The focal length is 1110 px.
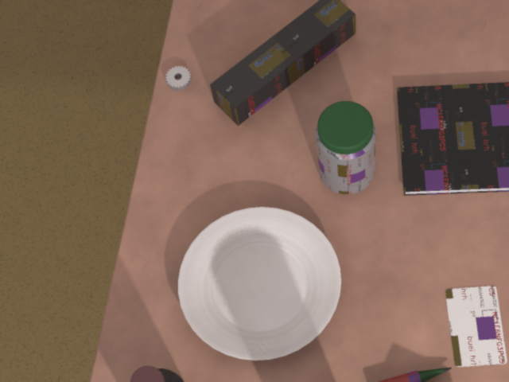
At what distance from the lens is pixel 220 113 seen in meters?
1.307

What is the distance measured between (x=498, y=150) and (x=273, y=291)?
0.298 meters

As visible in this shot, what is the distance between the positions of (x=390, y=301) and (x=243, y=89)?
294 mm

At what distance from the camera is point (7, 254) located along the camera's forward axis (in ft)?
6.839

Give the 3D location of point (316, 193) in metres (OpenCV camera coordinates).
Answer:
(0.070, 0.003, 1.250)

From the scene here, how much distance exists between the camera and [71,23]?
2304 millimetres

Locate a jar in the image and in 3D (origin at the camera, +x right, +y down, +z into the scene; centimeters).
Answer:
(346, 147), at (9.5, -4.5, 114.8)

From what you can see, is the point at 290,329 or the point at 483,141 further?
the point at 483,141

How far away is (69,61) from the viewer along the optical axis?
226.2 cm

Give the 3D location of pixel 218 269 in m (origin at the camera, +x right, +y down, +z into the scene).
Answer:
(-0.040, 0.086, 1.215)

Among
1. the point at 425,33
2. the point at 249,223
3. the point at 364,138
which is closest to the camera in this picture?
the point at 364,138

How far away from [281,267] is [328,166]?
0.399 feet

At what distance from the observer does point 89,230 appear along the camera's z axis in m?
2.091

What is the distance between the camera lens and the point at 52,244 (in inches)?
82.08

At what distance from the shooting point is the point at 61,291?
2041 mm

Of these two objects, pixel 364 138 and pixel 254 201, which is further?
pixel 254 201

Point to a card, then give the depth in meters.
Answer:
(475, 326), 1.164 meters

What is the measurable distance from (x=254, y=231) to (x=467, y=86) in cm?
30.1

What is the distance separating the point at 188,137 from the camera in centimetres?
129.6
